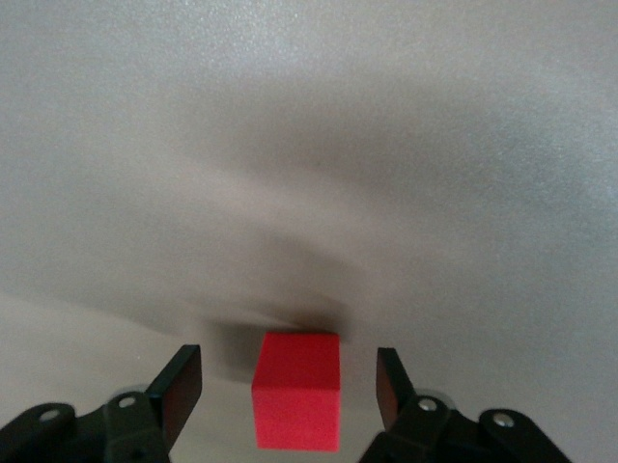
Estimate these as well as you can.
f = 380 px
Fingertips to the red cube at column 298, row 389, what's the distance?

34 millimeters

